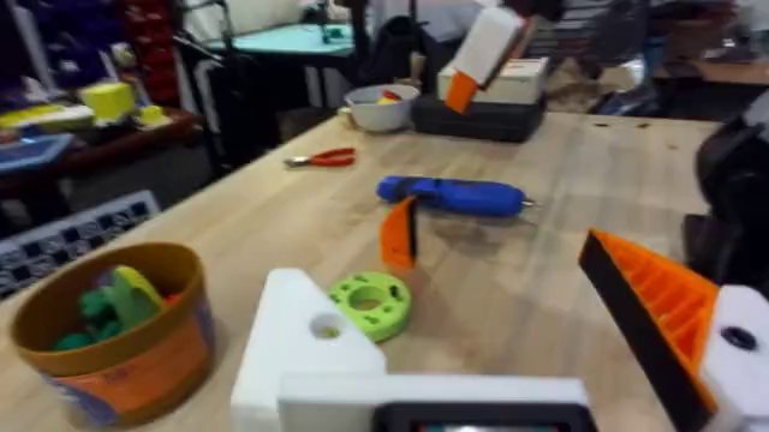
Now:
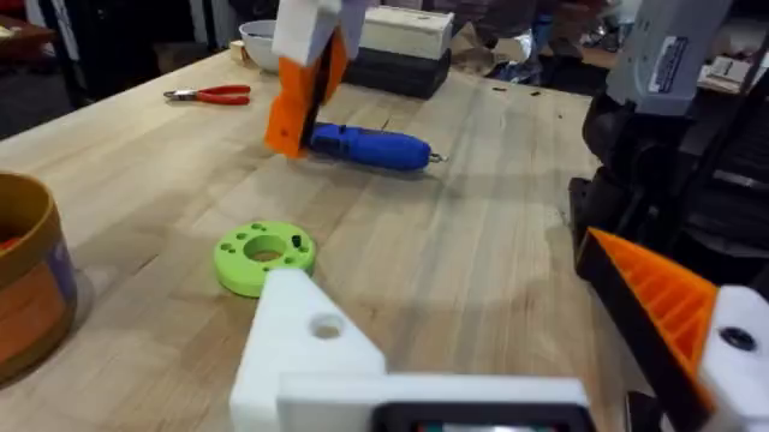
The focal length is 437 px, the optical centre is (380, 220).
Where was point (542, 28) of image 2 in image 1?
[654, 50]
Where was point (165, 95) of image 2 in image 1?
[284, 162]
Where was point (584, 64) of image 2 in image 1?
[707, 82]
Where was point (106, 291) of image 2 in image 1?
[238, 335]
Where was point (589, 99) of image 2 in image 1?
[709, 124]
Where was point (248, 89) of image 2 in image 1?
[353, 151]
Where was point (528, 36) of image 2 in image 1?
[638, 61]
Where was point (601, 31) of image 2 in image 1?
[728, 44]
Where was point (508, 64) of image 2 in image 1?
[616, 93]
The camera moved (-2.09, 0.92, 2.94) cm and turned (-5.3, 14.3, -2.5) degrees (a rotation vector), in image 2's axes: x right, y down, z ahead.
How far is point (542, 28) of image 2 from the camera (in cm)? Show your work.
Same point in image 1: (654, 50)
Lens distortion: small
With the camera's turn undone = (654, 50) rotated by (5.3, -14.3, 2.5) degrees = (534, 34)
Parallax in x = 534 - 542 = -8 px, too small to triangulate
Estimated depth ≈ 160.4 cm
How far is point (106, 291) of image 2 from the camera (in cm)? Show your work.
Same point in image 1: (238, 335)
Lens distortion: small
With the camera's turn undone = (238, 335) rotated by (5.3, -14.3, 2.5) degrees = (104, 295)
Parallax in y = 295 - 291 = 4 px, too small to triangulate
Estimated depth ≈ 36.7 cm
